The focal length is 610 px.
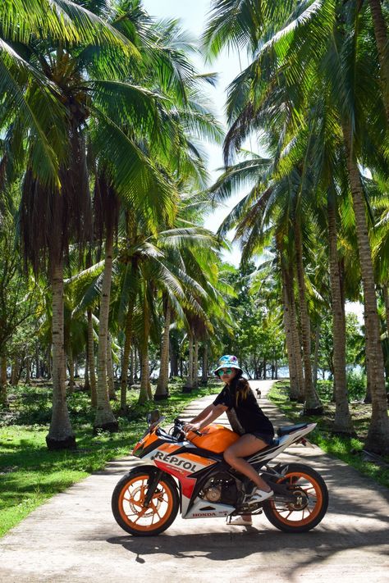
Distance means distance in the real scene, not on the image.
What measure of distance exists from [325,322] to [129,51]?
45.1 meters

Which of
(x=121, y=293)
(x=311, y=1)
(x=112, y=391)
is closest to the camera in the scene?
(x=311, y=1)

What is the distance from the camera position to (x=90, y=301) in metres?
19.9

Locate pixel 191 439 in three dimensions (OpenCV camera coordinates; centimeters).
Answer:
(-3, 139, 571)

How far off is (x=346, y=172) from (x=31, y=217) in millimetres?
7712

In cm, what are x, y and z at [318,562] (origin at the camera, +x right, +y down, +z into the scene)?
(100, 218, 491)

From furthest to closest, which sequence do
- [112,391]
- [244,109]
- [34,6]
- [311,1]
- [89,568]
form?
[112,391] > [244,109] > [311,1] > [34,6] > [89,568]

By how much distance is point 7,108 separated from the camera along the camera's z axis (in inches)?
400

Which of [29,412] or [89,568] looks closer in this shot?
[89,568]

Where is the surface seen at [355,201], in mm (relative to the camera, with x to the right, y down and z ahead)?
(3248, -1818, 12305)

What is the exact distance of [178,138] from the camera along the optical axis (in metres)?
14.8

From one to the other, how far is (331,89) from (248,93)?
282 centimetres

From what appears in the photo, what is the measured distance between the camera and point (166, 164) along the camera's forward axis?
15.3m

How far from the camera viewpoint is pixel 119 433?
15.9m

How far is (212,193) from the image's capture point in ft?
71.2

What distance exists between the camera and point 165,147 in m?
13.8

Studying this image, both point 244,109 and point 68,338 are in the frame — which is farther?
point 68,338

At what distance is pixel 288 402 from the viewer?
2812 centimetres

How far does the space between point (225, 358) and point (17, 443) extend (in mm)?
10185

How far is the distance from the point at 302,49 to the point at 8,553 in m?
9.09

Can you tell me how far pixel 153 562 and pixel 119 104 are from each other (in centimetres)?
967

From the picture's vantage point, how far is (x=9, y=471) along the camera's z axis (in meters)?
10.4
